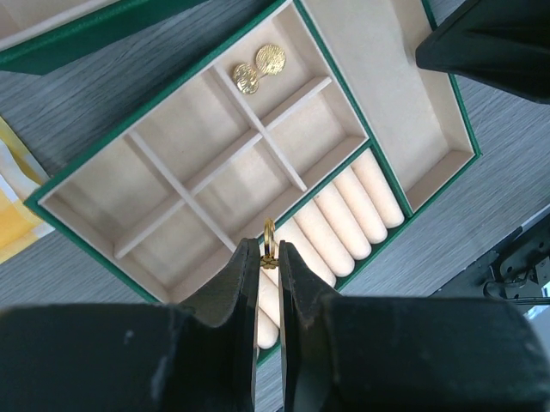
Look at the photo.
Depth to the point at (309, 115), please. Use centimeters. ~20.0 cm.
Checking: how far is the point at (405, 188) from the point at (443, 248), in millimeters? ~88 mm.
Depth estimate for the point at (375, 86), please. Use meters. ~0.206 m.
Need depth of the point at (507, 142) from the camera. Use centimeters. ~27.3 cm.
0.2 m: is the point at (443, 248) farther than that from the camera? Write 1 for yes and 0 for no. 1
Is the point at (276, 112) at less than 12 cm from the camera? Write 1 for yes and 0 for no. 0
